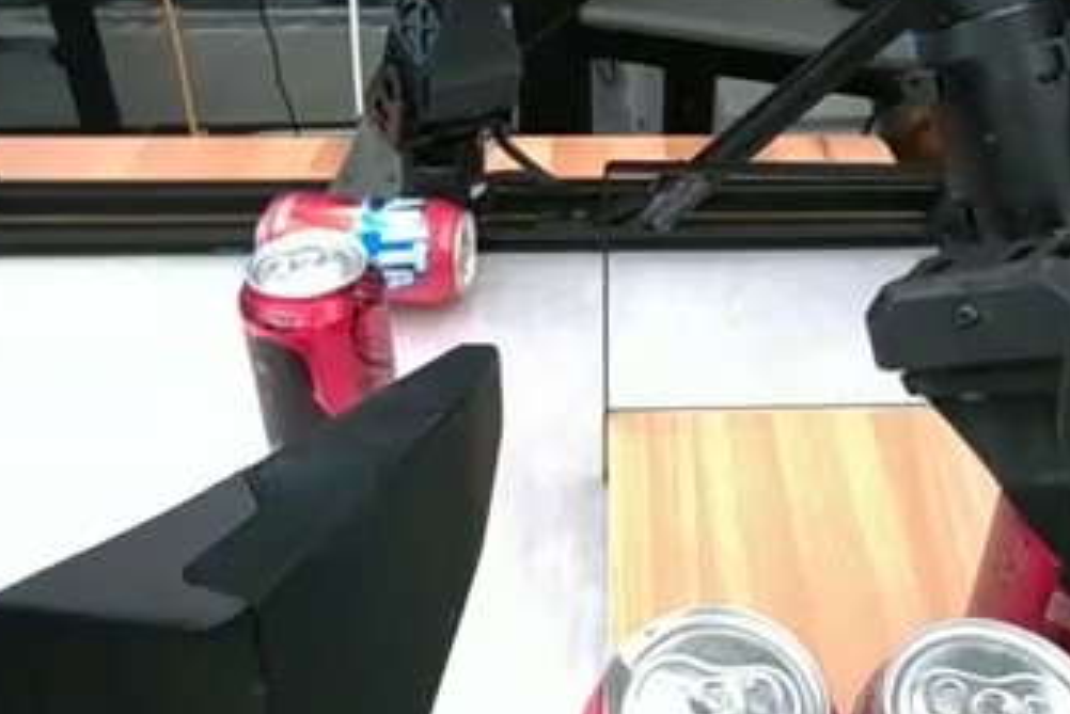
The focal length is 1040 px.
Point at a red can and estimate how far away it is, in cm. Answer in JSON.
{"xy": [318, 324], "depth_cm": 45.8}
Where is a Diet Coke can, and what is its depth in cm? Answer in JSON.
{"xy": [1023, 593], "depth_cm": 32.6}
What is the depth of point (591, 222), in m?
0.715
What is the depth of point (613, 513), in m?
0.456
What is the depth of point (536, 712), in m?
0.420
